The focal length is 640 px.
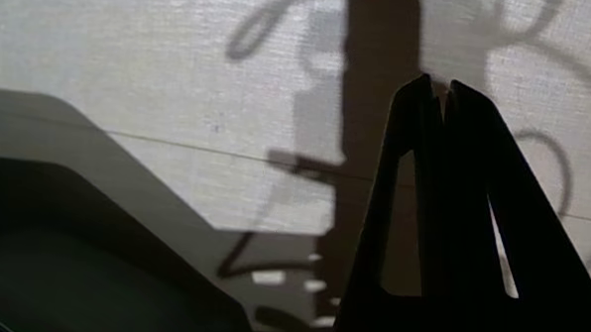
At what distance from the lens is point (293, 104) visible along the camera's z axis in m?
0.45

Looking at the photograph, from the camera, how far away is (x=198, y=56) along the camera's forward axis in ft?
1.45

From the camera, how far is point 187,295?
489 mm

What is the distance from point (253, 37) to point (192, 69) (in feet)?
0.16

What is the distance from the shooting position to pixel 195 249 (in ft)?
1.70

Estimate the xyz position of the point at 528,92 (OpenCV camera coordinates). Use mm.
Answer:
(160, -51, 421)

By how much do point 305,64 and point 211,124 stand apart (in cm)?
8.2

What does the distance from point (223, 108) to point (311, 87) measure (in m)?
0.06

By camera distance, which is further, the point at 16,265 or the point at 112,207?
the point at 112,207

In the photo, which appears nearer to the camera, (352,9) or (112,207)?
(352,9)

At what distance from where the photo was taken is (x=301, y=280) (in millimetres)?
520

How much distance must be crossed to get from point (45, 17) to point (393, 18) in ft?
0.76

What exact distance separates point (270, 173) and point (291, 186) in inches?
0.71

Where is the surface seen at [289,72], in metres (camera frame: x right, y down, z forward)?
(-0.003, -0.064, 0.439)

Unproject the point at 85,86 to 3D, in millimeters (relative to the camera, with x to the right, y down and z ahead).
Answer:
(-142, -56, 465)

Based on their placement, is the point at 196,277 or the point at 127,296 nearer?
the point at 127,296

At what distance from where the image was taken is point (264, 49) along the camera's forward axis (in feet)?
1.42

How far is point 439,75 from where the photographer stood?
1.391ft

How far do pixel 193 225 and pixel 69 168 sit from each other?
0.322ft

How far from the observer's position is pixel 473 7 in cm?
40.0

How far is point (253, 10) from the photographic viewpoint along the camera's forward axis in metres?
0.42
